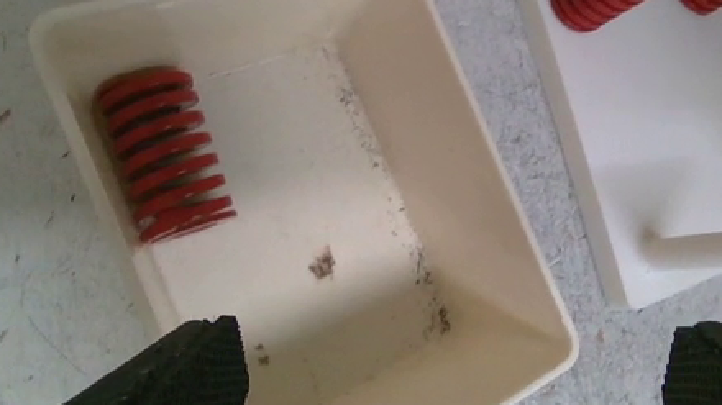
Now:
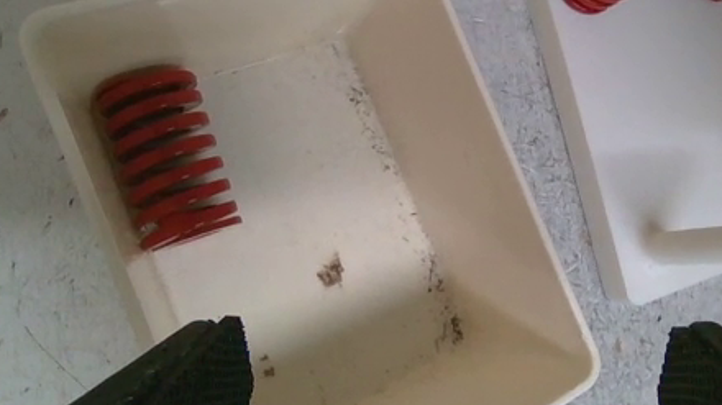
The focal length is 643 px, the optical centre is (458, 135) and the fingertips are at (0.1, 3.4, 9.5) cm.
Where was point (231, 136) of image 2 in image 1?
[225, 134]
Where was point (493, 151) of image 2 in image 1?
[477, 148]
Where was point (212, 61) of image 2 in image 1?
[207, 63]
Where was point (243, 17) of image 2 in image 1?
[237, 20]
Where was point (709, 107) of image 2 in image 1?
[699, 118]
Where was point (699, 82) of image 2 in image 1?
[688, 94]
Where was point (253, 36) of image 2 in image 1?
[246, 39]
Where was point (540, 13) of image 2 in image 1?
[536, 31]
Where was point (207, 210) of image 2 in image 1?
[203, 204]
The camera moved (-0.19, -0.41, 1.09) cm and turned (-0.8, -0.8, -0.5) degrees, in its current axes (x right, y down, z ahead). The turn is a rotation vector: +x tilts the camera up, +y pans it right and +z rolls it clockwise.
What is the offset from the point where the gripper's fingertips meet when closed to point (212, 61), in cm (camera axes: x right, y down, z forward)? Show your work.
In image 1: (207, 63)
Lens distortion: small
Corrected for the turn = (207, 63) rotated by (0.8, 0.8, 0.5) degrees = (218, 52)
Shift in y = 52 - 61 = -9 px, too small to triangulate
Depth ~ 21.4 cm
Right of the camera = (x - centre x) * depth / focal length = (212 - 458) * 21.4 / 643 = -8.2 cm
Down from the camera = (y - centre y) * depth / focal length = (61 - 135) * 21.4 / 643 = -2.5 cm
Offset = (right, down, depth) - fingertips = (-8.2, -2.5, 21.4) - (0.1, 3.4, 9.5) = (-8.3, -5.9, 11.9) cm
Would closing now pinch that exact spot? no
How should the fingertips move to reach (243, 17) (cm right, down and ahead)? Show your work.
In image 1: (237, 20)
Lens distortion: small
Corrected for the turn = (237, 20) rotated by (0.8, 0.8, 0.5) degrees = (247, 9)
Shift in y = 9 - 17 = -8 px, too small to triangulate
Depth ~ 19.1 cm
Right of the camera = (x - centre x) * depth / focal length = (243 - 458) * 19.1 / 643 = -6.4 cm
Down from the camera = (y - centre y) * depth / focal length = (17 - 135) * 19.1 / 643 = -3.5 cm
Offset = (right, down, depth) - fingertips = (-6.4, -3.5, 19.1) - (0.1, 3.4, 9.5) = (-6.5, -6.9, 9.6) cm
Would closing now pinch that exact spot? no
